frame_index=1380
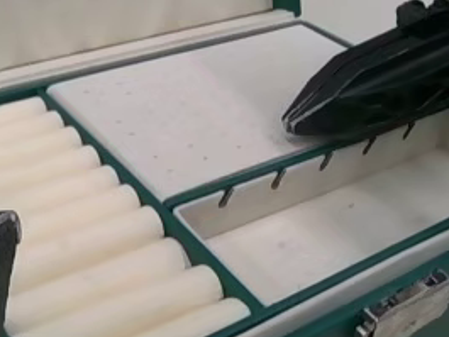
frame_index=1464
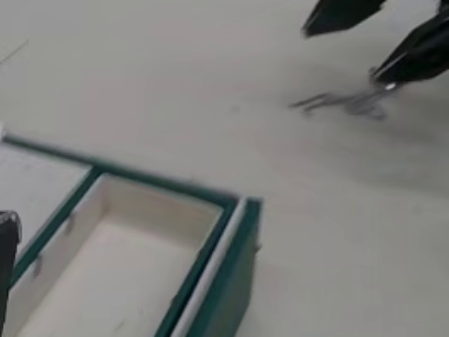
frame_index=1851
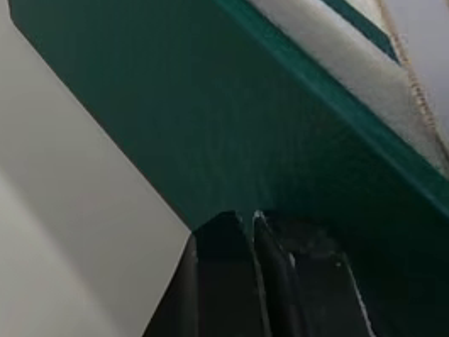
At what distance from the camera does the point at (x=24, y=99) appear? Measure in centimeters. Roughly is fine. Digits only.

14

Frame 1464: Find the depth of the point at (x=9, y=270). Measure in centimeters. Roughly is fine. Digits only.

10

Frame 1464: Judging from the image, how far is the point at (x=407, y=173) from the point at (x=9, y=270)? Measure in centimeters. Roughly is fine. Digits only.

30

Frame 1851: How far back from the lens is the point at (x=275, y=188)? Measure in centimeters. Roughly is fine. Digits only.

9

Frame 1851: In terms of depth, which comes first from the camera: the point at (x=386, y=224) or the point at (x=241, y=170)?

point at (x=386, y=224)

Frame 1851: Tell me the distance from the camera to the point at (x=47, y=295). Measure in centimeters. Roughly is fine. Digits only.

12

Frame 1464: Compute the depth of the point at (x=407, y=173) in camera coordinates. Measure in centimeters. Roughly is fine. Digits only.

37

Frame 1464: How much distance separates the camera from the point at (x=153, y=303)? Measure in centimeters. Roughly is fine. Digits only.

23

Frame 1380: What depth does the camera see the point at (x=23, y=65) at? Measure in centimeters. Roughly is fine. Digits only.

29

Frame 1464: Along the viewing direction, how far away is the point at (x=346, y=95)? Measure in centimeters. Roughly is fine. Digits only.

43

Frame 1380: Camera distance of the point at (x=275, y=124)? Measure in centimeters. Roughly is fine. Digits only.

26

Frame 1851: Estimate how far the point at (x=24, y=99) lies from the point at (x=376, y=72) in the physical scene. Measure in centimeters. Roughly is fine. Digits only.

9

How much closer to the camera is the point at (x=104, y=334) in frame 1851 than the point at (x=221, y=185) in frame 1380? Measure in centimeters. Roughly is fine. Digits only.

11

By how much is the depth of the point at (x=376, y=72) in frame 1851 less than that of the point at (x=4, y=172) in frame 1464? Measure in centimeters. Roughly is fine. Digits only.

18

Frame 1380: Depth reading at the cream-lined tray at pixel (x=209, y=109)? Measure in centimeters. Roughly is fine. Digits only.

27

